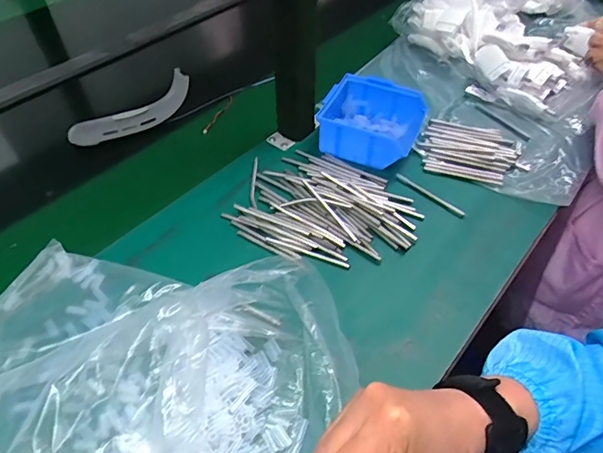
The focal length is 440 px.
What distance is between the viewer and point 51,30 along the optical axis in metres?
1.201

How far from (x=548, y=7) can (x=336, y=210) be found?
745 mm

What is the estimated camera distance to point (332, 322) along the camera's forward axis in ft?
1.323

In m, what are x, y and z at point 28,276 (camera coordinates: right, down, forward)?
(-0.308, 0.057, 0.502)

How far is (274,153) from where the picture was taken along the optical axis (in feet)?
2.166

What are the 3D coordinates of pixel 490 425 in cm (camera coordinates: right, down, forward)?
(12.6, 13.2, 29.5)

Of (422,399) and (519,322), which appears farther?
(519,322)

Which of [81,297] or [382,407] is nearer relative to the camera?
[382,407]

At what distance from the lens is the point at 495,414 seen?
0.985ft

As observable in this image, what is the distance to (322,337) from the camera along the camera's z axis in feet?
1.385

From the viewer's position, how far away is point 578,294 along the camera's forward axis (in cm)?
74.7

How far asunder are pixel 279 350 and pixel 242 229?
0.553 feet

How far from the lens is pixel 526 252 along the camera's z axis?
53.9cm

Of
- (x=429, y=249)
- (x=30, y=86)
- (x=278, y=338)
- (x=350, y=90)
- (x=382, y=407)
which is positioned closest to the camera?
(x=382, y=407)

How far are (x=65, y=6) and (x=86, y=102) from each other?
51.6 cm

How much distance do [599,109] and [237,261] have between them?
58.0 centimetres

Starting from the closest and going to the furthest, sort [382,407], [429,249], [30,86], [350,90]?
[382,407] → [429,249] → [350,90] → [30,86]

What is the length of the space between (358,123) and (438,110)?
0.471ft

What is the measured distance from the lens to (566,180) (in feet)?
2.017

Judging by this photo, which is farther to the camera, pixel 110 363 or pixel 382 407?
pixel 110 363

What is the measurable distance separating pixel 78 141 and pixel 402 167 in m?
0.487

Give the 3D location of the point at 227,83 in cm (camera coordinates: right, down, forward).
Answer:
(-24.5, -47.7, 147.6)

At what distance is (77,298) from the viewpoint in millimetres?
491
